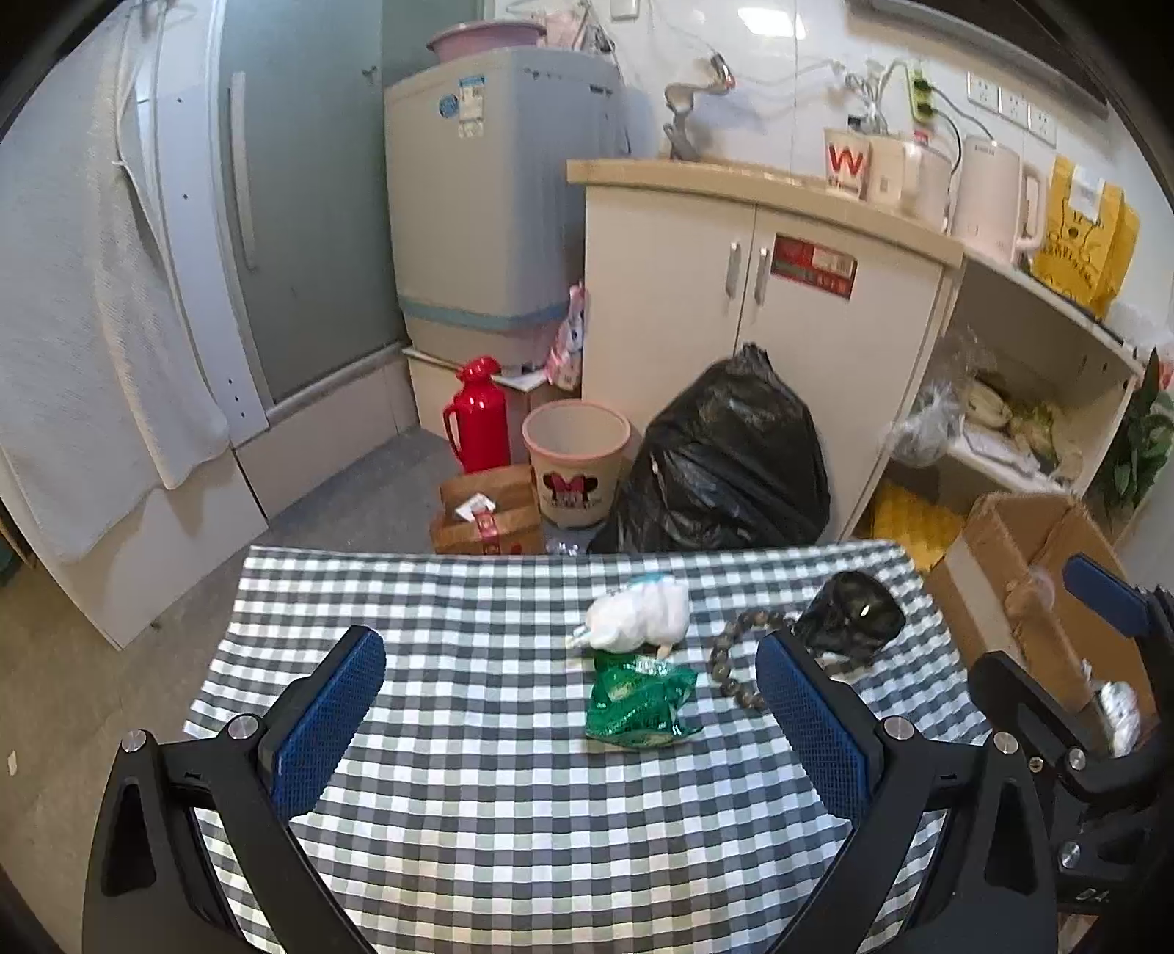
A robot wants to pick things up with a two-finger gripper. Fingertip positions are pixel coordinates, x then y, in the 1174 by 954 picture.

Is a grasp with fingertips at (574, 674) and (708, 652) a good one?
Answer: No

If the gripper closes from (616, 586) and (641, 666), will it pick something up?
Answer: Yes

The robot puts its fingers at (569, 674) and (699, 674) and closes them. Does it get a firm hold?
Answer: No

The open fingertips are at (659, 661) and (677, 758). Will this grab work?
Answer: Yes

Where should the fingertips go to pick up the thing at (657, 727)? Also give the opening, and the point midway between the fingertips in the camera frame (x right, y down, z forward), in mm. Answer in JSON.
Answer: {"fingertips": [[575, 705], [697, 705]], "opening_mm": 72, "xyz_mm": [39, 117, 242]}

